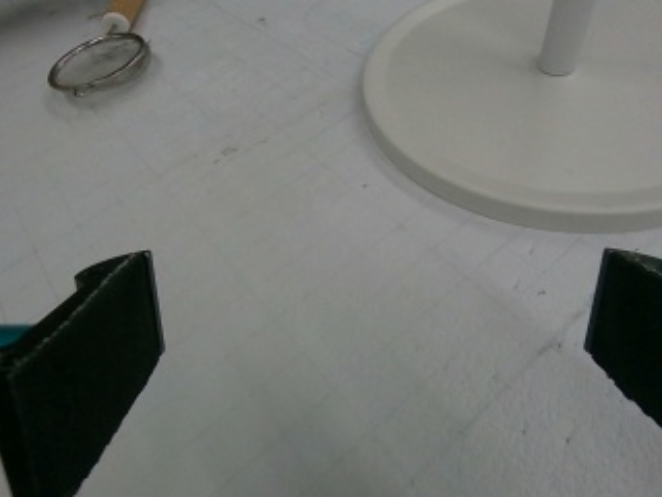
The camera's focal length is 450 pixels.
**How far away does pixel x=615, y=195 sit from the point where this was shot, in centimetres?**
Estimated at 18.7 centimetres.

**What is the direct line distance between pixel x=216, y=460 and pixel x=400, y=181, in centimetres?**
About 14.6 centimetres.

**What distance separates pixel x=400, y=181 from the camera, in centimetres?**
22.2 centimetres from the camera.

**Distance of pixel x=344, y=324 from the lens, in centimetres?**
It's roughly 18.0 centimetres from the lens.

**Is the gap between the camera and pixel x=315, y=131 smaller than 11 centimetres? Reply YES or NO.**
NO.

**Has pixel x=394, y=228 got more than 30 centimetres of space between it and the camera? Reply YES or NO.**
NO.

